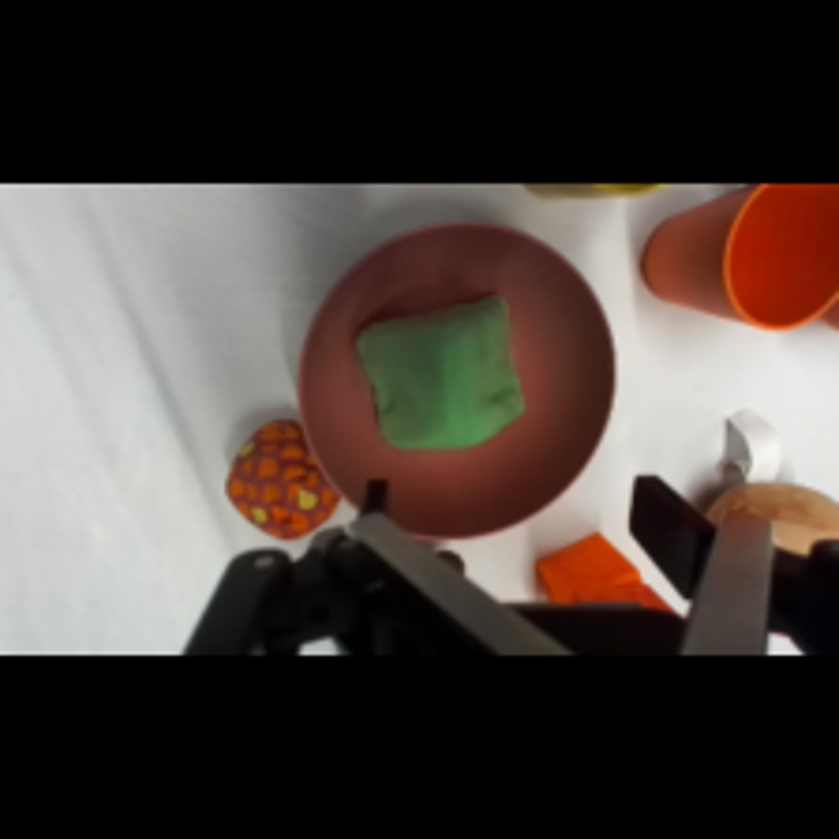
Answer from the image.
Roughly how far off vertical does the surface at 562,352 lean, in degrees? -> About 29 degrees.
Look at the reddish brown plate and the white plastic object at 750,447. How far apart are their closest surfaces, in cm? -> About 14.2 cm.
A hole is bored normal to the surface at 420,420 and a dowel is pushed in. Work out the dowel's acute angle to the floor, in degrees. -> About 54 degrees.
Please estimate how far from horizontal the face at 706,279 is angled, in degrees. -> About 83 degrees.
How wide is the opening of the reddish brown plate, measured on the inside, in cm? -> About 16.5 cm.
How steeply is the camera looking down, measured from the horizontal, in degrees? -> About 72 degrees.
